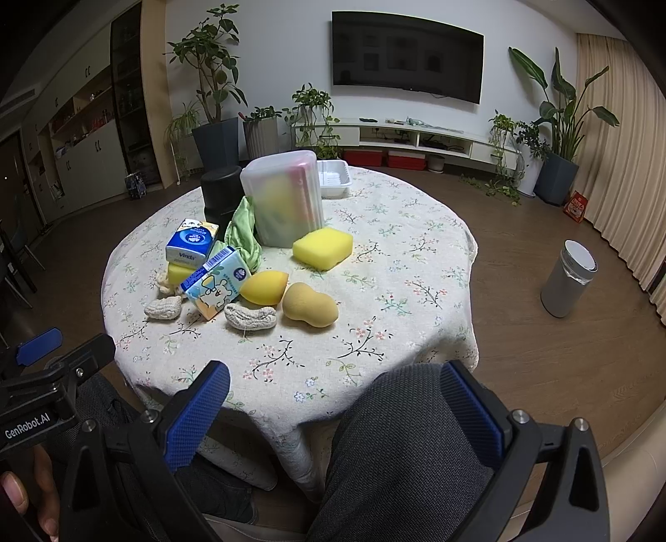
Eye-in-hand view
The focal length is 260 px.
- the spot at pixel (344, 321) or the spot at pixel (179, 164) in front: The spot at pixel (344, 321)
- how much farther the spot at pixel (167, 127) is than the spot at pixel (519, 314): 0.92 m
- estimated depth of the spot at pixel (299, 111): 1.68 m
- the spot at pixel (236, 410)-to-spot at pixel (529, 173) depth gap: 1.50 m
- the spot at pixel (299, 111) distance from the spot at pixel (179, 164): 1.36 m
